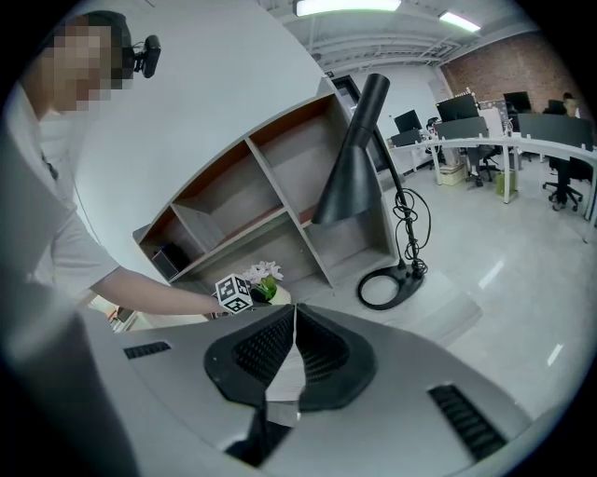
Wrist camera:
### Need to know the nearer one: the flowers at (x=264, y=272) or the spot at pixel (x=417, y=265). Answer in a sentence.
I'd say the spot at pixel (x=417, y=265).

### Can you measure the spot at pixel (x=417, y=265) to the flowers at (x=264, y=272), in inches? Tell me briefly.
Close to 19.6 in.

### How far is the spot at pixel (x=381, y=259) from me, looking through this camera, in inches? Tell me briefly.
Close to 19.1 in.

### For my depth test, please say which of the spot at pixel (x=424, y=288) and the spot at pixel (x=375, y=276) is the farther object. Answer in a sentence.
The spot at pixel (x=375, y=276) is further away.

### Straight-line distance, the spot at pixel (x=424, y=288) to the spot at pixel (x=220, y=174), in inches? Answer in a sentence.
I get 29.4 in.

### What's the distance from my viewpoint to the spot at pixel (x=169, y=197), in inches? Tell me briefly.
18.5 in.

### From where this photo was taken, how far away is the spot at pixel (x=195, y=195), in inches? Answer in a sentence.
The spot at pixel (x=195, y=195) sits about 17.8 in away.

